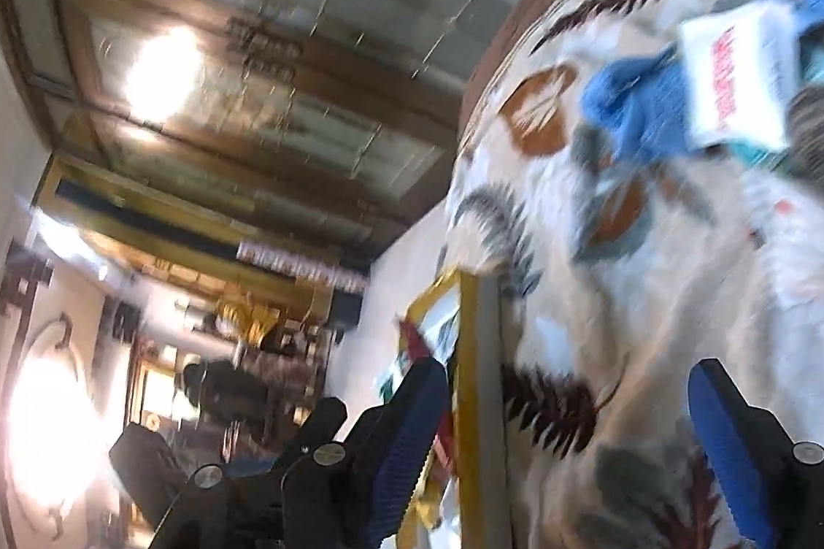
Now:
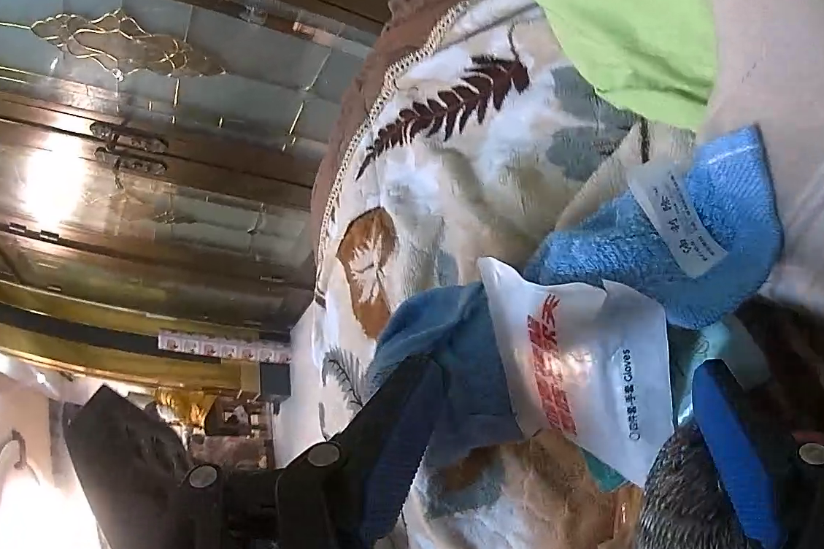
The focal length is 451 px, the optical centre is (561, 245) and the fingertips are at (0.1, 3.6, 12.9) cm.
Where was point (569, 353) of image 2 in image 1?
[740, 51]
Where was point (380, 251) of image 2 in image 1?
[561, 83]
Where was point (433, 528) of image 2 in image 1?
[573, 280]
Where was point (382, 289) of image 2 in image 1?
[558, 110]
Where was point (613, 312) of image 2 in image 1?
[769, 19]
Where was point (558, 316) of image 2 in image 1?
[734, 33]
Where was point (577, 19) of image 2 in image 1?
out of view
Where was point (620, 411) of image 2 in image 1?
[770, 81]
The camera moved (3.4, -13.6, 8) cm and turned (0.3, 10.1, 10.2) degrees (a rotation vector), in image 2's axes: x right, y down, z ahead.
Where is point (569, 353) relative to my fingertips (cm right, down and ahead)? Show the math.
Match in image 1: (740, 51)
Lens distortion: too large to triangulate
Depth by eye ≈ 12.2 cm
Right of the camera = (x - centre x) * depth / focal length = (569 - 561) * 12.2 / 451 = 0.2 cm
Down from the camera = (y - centre y) * depth / focal length = (353 - 245) * 12.2 / 451 = 2.9 cm
Offset = (right, down, depth) - fingertips = (0.2, 2.9, 12.2) - (0.1, 3.6, 12.9) = (0.1, -0.7, -0.7) cm
Would closing now pinch that exact spot? yes
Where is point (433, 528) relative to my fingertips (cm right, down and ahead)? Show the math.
Match in image 1: (573, 280)
Lens distortion: too large to triangulate
Depth by eye ≈ 21.8 cm
Right of the camera ≈ -7.5 cm
Down from the camera ≈ 16.6 cm
Offset = (right, down, depth) - fingertips = (-7.5, 16.6, 21.8) - (0.1, 3.6, 12.9) = (-7.6, 13.0, 8.9) cm
Would closing now pinch that exact spot? no
